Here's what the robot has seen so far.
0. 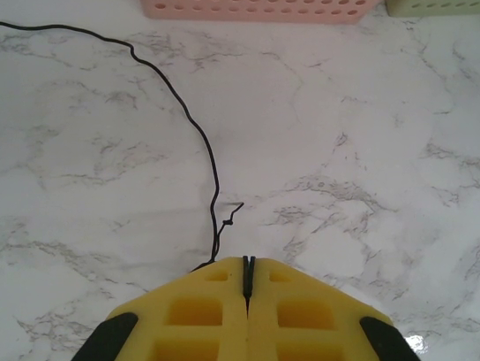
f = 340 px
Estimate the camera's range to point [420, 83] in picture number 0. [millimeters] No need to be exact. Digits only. 315
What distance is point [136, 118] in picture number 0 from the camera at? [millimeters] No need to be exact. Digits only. 280
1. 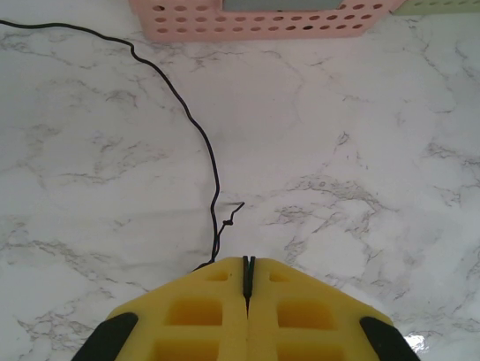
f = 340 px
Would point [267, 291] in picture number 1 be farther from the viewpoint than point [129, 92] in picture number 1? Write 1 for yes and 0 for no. 0
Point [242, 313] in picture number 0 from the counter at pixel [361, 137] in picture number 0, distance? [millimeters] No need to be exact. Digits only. 267
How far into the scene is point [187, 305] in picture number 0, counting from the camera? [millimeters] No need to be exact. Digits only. 74
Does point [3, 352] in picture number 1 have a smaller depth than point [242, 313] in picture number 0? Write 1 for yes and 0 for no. 0
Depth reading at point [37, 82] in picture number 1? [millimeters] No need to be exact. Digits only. 272
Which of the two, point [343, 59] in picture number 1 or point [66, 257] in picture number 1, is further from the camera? point [343, 59] in picture number 1
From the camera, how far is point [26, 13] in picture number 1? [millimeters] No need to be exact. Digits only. 276
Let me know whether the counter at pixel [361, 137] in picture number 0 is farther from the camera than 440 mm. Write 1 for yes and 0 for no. 0
